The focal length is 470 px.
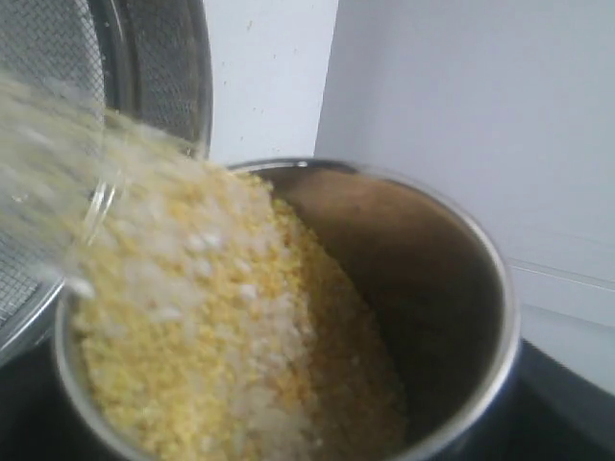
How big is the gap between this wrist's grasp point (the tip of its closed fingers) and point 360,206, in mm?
37

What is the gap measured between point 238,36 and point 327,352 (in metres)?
0.267

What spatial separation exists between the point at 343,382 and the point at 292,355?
12 mm

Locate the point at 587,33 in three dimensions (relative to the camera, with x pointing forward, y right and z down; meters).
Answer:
(0.713, 0.419, -0.265)

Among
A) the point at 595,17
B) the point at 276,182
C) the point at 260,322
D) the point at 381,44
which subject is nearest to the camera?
the point at 260,322

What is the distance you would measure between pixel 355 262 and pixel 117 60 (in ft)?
0.477

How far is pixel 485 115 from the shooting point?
774 mm

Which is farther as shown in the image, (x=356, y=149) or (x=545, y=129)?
(x=356, y=149)

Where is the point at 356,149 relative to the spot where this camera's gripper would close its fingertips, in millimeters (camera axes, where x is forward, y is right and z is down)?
(746, 91, -144)

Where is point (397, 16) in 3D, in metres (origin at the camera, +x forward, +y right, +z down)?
(0.821, 0.156, -0.333)

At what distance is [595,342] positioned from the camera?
28.40 inches

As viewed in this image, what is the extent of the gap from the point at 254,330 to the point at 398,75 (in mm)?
800

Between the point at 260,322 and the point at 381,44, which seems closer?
the point at 260,322

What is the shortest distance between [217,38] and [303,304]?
0.764 ft

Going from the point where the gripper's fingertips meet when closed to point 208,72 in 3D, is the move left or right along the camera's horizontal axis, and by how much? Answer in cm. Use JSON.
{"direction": "left", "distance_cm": 3.9}

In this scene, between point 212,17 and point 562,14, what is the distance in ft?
2.139

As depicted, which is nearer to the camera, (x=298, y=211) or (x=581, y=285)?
(x=298, y=211)

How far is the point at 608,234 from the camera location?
27.93 inches

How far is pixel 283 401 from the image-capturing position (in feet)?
0.243

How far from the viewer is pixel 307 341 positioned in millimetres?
91

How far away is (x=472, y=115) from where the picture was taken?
782 millimetres

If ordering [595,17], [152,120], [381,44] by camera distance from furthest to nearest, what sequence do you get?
[381,44]
[595,17]
[152,120]

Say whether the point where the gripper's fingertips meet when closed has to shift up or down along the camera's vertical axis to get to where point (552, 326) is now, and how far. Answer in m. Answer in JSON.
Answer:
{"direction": "down", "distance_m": 0.149}

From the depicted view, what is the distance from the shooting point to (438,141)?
807 mm

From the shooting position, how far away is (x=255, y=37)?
1.077ft

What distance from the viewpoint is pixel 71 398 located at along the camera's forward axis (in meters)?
0.066

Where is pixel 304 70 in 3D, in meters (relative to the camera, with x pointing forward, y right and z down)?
(0.400, -0.002, -0.118)
